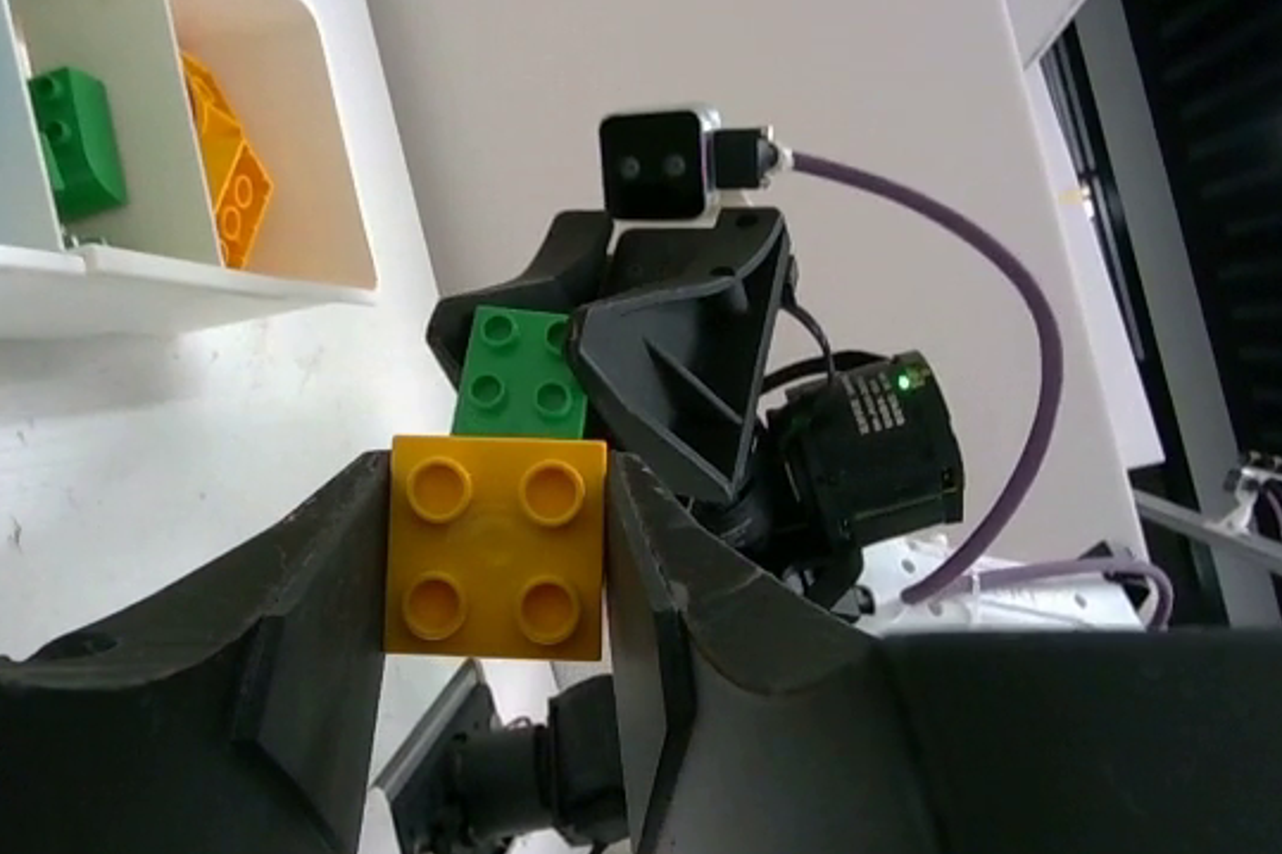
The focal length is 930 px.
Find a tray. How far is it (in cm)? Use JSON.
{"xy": [141, 274], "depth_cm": 23.9}
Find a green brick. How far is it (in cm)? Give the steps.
Position in the image: (74, 143)
Edge pixels: (62, 68), (96, 212)
Size in the image = sqrt((96 - 62)**2 + (212 - 68)**2) = 148 px
Physical size ~ 5.0 cm
Depth = focal length * physical size / size in the image = 930 * 5.0 / 148 = 31.4 cm
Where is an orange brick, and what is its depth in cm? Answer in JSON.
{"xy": [231, 179], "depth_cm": 37.4}
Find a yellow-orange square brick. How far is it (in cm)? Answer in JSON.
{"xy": [498, 548], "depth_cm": 13.4}
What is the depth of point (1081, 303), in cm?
78.5
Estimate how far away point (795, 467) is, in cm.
35.6
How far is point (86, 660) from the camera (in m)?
0.07
